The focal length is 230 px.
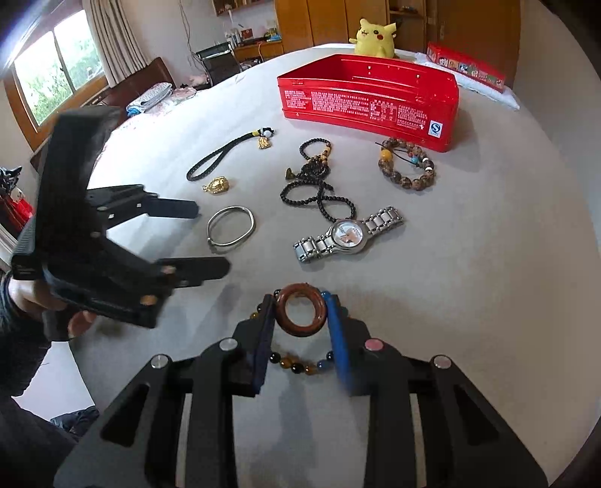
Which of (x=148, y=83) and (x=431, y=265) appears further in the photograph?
(x=148, y=83)

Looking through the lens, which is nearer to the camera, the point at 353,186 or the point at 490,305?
the point at 490,305

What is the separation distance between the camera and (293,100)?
0.913 feet

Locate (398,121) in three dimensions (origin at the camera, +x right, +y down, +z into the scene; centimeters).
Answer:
(11.5, -14.8, 22.7)

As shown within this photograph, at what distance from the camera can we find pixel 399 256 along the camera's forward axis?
16.2cm

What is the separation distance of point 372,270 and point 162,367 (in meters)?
0.141

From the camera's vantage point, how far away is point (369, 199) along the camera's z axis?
0.197 metres

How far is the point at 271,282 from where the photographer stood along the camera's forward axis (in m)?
0.164

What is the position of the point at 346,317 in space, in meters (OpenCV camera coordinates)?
(0.020, 0.032, 0.098)

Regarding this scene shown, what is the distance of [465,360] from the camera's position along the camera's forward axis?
0.361 ft

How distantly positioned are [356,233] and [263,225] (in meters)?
0.078

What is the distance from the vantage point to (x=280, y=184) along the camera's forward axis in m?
0.223

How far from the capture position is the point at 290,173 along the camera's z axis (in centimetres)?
22.3

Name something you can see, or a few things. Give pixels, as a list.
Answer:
- multicoloured bead bracelet (301, 366)

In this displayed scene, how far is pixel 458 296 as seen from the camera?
0.446 feet

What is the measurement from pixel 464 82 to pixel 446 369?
0.715 m

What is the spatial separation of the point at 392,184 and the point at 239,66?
2.442 meters

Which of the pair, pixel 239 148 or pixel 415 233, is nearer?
pixel 415 233
